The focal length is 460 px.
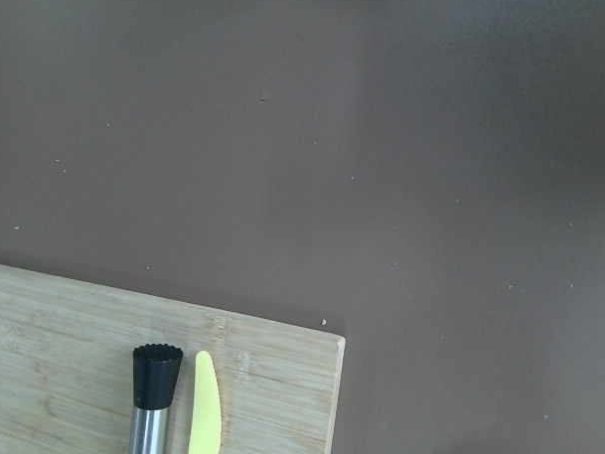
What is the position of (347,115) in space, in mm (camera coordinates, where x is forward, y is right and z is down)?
(306, 30, -74)

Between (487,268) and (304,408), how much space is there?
0.15 m

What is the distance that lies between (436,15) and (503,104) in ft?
0.23

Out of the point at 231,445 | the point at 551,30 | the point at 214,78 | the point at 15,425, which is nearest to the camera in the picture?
the point at 551,30

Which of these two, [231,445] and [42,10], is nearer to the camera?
[231,445]

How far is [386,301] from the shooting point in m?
0.30

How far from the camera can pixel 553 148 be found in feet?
0.89

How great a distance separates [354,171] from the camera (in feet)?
1.00

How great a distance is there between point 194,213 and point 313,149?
0.10 m

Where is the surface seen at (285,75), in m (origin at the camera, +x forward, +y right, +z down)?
(0.319, -0.012, -0.105)

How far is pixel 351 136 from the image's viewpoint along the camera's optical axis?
1.001 feet

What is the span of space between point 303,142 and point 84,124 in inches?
7.25

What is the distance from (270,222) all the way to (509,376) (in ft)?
0.59

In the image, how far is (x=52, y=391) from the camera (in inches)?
13.90

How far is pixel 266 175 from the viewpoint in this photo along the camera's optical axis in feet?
1.06

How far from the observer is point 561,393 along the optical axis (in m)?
0.27

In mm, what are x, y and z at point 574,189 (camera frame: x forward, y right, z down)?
(266, 158, -22)

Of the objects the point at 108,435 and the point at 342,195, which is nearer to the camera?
the point at 342,195

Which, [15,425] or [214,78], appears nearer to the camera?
[214,78]

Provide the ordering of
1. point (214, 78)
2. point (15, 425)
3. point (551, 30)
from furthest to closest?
point (15, 425), point (214, 78), point (551, 30)

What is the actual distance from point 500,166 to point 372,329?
13.0cm

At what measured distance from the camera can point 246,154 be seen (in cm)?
32.7

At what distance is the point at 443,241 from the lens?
0.29 m
